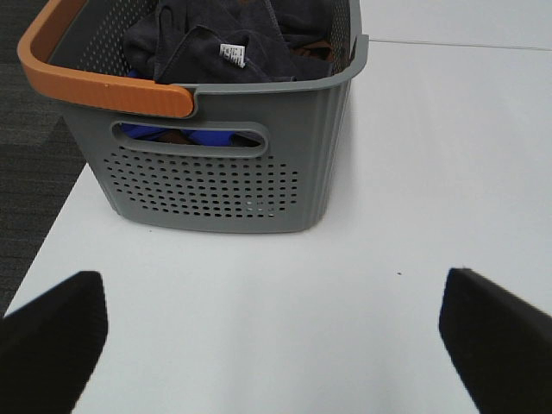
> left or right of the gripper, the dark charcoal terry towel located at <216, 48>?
Left.
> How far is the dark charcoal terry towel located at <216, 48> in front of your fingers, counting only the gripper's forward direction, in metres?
0.353m.
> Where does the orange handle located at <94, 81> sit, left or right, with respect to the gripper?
Left.
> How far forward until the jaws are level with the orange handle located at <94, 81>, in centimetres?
19.2cm.
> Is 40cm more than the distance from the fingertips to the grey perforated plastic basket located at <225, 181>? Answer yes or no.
Yes.
